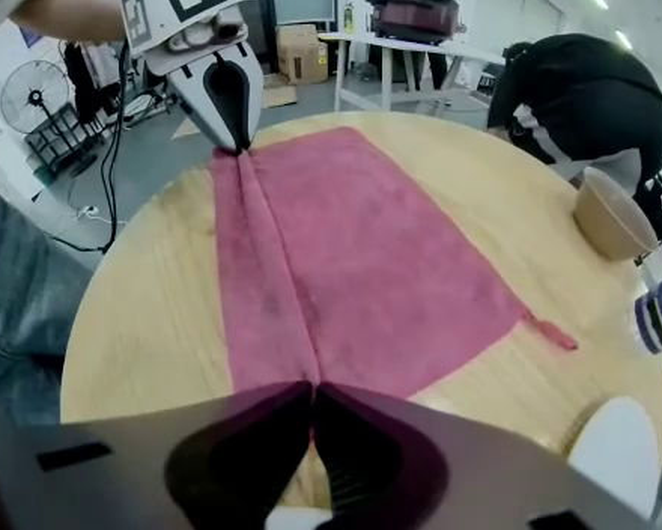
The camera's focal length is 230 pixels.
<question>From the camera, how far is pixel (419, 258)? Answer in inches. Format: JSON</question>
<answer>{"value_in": 6.1}</answer>
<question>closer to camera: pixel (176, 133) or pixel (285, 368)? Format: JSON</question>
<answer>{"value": "pixel (285, 368)"}</answer>
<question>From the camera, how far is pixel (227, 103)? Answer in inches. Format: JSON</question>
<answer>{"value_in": 8.3}</answer>
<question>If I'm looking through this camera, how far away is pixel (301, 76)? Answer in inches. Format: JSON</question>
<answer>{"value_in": 89.2}</answer>
